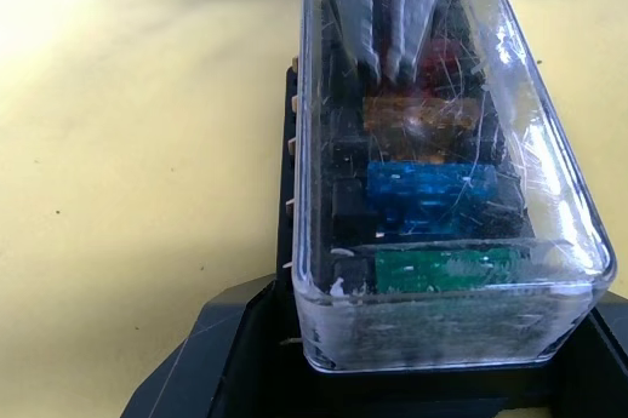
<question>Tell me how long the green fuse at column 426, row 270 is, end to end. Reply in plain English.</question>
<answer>Probably 18 millimeters.</answer>
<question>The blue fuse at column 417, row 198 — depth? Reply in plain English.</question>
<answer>The blue fuse at column 417, row 198 sits about 73 millimeters away.</answer>
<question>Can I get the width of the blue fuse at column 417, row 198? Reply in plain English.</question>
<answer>I'd say 18 millimeters.</answer>
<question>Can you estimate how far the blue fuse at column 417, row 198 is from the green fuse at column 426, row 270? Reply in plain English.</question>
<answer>Somewhere around 15 millimeters.</answer>
